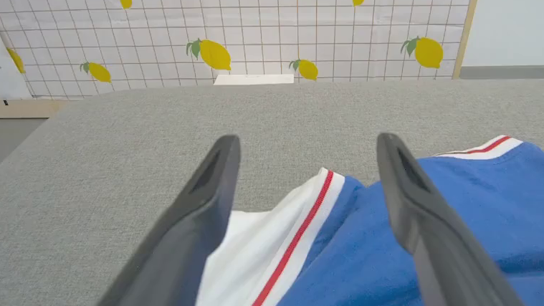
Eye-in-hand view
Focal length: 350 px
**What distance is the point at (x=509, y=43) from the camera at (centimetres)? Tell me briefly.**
The point at (x=509, y=43) sits 95.4 centimetres from the camera.

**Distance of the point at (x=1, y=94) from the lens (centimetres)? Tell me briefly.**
The point at (x=1, y=94) lies at roughly 95.8 centimetres from the camera.

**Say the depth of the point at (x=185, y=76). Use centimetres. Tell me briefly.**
Looking through the camera, the point at (x=185, y=76) is about 89.1 centimetres away.

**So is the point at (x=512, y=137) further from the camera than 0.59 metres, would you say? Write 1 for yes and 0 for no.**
0

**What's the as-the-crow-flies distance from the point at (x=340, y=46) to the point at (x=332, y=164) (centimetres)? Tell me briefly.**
Taking depth into account, the point at (x=340, y=46) and the point at (x=332, y=164) are 59.3 centimetres apart.

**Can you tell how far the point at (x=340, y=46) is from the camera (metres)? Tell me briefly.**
The point at (x=340, y=46) sits 0.820 metres from the camera.

